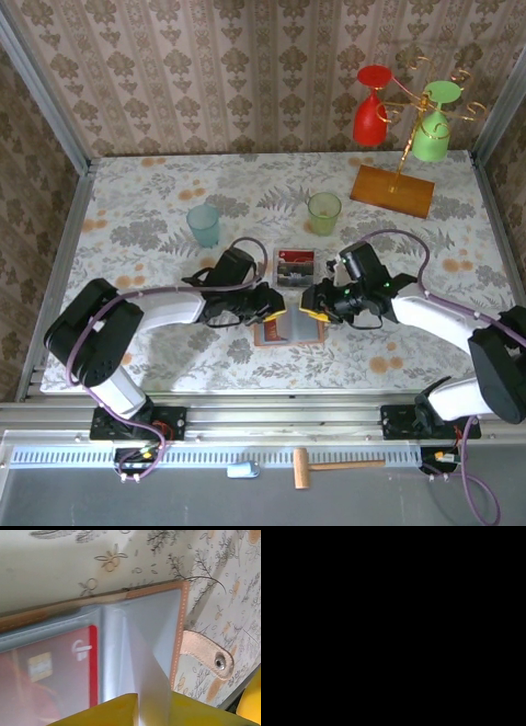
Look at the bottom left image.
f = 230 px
Please report the left/right offset of the red card at (x=25, y=680) from the gripper. A rough figure will do. Reply in plain English.
Measured left/right from the fingertips, the red card at (x=25, y=680) sits 5 cm to the left.
How far is the red card at (x=25, y=680) from me, looking through this camera? A rough figure will do. Reply in plain English.
From the lens, the red card at (x=25, y=680) is about 9 cm away.
Which vertical way does the arm shift, in its camera's picture, to aim straight at the red card at (x=25, y=680)? Reply in plain English.
In the gripper's camera frame, the direction toward the red card at (x=25, y=680) is up.
